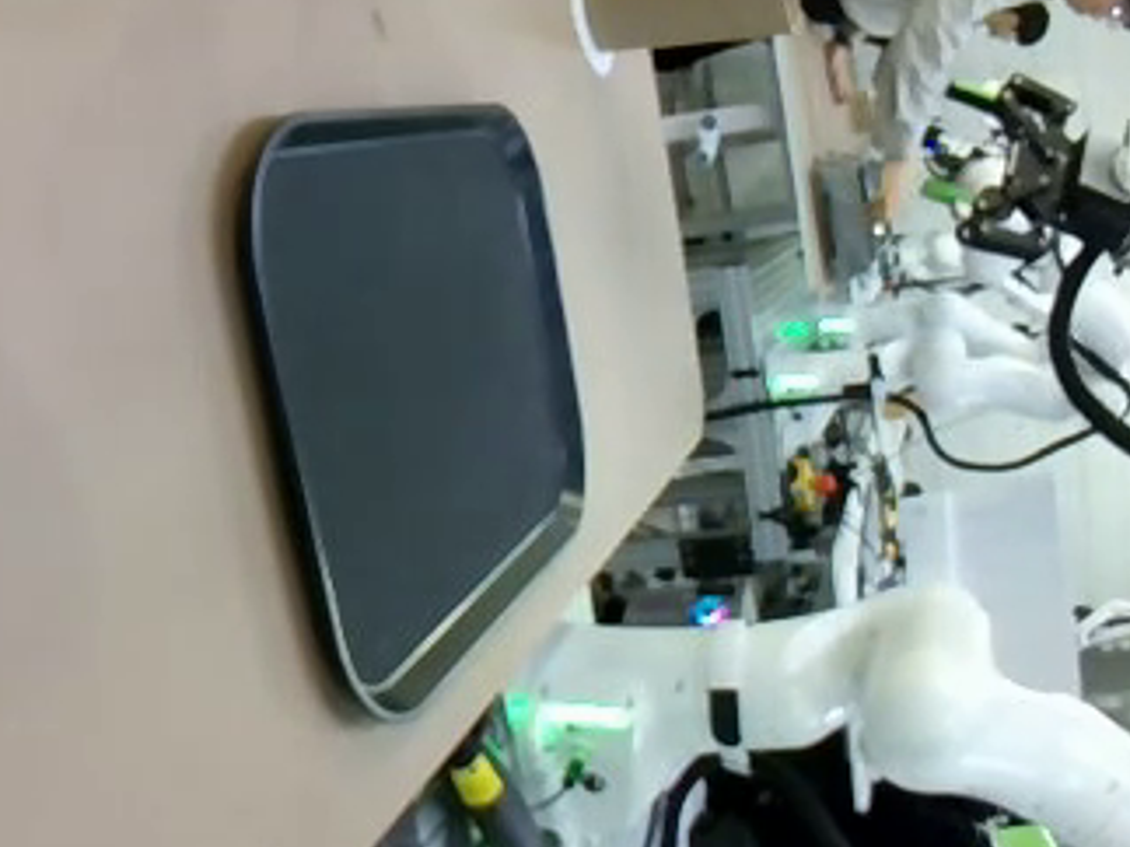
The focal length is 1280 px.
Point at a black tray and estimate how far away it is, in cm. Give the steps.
Position in the image: (411, 344)
Edge pixels: (369, 112), (466, 645)
Apparent size = sqrt((466 - 369)^2 + (645 - 112)^2) = 542 px
True size ≈ 26.1 cm
Depth = focal length * true size / apparent size = 1280 * 26.1 / 542 = 61.6 cm
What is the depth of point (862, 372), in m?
2.631
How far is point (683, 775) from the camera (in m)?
1.173
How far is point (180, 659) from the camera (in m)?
0.421
